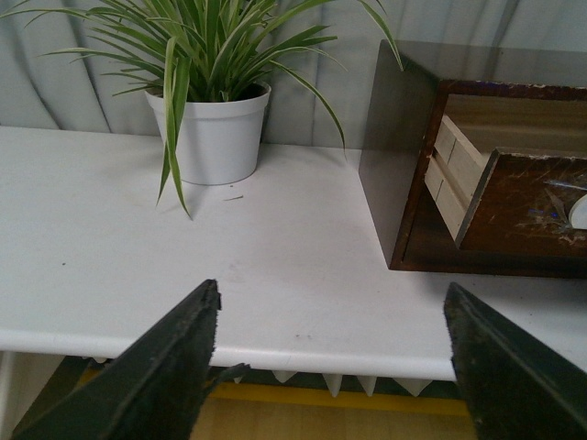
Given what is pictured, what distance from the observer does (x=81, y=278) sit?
38.0 centimetres

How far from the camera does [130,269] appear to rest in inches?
15.61

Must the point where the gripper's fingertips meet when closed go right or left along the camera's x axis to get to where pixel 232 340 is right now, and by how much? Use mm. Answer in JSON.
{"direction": "left", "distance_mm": 64}

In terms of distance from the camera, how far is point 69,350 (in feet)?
1.052

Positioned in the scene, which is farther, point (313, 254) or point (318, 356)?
point (313, 254)

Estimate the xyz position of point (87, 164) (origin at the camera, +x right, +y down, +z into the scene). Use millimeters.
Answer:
(-336, -100, 594)

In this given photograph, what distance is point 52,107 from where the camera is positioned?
0.678 meters

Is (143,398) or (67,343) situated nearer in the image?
(143,398)

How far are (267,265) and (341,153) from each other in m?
0.355

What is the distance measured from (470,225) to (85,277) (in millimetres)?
368

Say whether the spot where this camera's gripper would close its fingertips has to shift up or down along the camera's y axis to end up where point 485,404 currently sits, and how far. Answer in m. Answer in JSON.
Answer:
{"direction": "down", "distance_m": 0.021}

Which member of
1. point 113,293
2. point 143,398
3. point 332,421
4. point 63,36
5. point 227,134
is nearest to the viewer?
point 143,398

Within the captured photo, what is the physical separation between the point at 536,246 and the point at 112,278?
385 mm

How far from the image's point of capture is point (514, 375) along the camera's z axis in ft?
0.234

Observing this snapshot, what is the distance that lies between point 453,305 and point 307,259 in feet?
1.101

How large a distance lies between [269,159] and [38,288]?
1.317ft

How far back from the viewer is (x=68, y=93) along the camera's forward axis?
661mm

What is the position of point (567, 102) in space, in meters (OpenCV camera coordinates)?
(0.236, -0.106, 0.312)

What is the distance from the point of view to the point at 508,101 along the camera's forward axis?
0.321 metres

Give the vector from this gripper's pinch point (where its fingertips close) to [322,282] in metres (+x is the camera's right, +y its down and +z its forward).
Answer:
(0.021, 0.043, 0.293)

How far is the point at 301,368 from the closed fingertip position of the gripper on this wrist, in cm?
24.2

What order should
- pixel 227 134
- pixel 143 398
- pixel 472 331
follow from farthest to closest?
pixel 227 134 > pixel 472 331 > pixel 143 398

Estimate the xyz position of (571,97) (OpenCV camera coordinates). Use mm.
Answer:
(233, -107, 304)

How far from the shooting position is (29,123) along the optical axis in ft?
2.293

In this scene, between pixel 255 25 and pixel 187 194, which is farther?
pixel 187 194

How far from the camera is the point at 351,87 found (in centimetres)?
62.9

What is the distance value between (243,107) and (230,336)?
30.9cm
